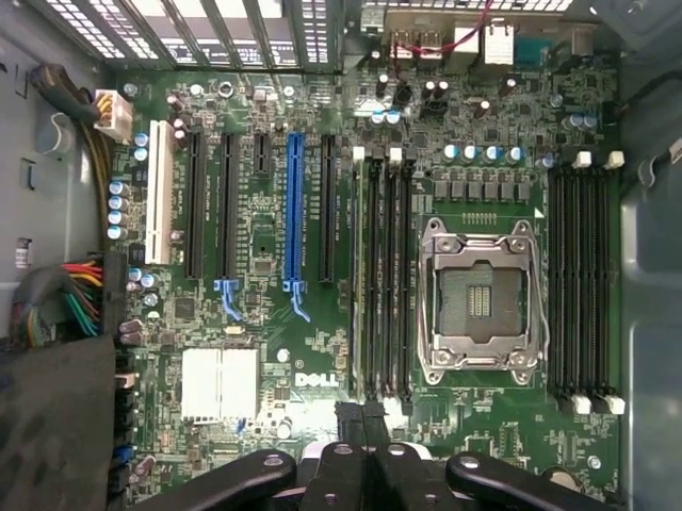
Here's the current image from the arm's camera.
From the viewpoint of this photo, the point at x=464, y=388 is 10 inches away.
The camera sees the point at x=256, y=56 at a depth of 10 inches.
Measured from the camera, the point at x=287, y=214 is 10 inches away.
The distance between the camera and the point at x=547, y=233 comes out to 11 inches.
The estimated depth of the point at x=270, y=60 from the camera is 10 inches.
